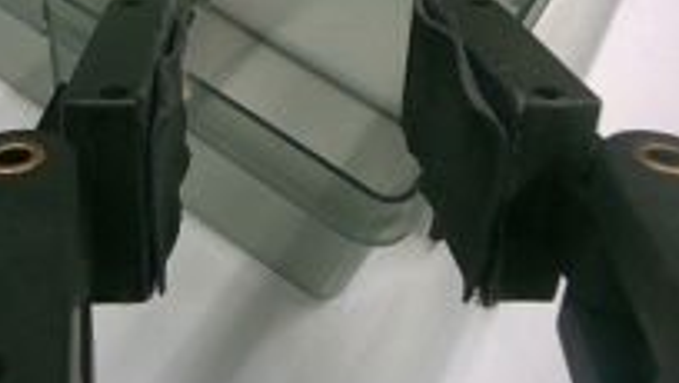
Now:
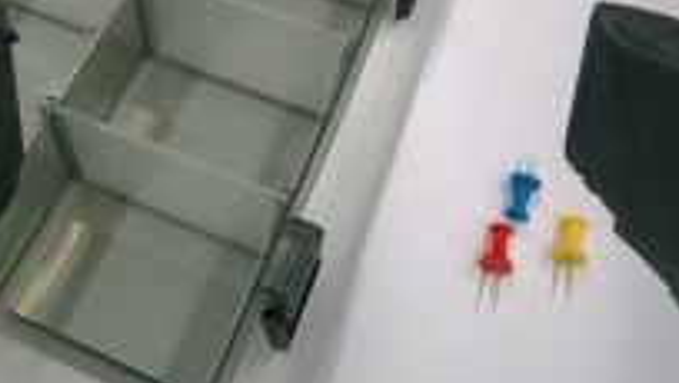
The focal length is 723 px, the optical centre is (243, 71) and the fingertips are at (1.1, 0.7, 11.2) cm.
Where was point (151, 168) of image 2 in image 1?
out of view
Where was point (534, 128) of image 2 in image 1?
out of view
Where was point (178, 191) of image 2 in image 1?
[342, 24]
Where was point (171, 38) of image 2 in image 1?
out of view
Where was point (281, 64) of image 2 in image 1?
out of view
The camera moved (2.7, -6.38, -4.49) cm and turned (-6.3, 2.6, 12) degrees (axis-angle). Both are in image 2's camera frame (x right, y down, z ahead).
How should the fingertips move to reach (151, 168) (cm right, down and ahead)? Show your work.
In image 1: out of view, so can't triangulate
Depth: about 18.5 cm
Right of the camera = (x - centre x) * depth / focal length = (151 - 243) * 18.5 / 723 = -2.4 cm
Down from the camera = (y - centre y) * depth / focal length = (168 - 71) * 18.5 / 723 = 2.5 cm
Offset = (right, down, depth) - fingertips = (-2.4, 2.5, 18.5) - (1.1, 0.7, 11.2) = (-3.5, 1.8, 7.3) cm
Is that point where the fingertips would close? no
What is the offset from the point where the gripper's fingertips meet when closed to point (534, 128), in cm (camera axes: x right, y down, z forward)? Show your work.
In image 1: out of view, so can't triangulate
Depth: about 23.0 cm
Right of the camera = (x - centre x) * depth / focal length = (534 - 243) * 23.0 / 723 = 9.3 cm
Down from the camera = (y - centre y) * depth / focal length = (128 - 71) * 23.0 / 723 = 1.8 cm
Offset = (right, down, depth) - fingertips = (9.3, 1.8, 23.0) - (1.1, 0.7, 11.2) = (8.2, 1.1, 11.8) cm
Is that point where the fingertips would close? no
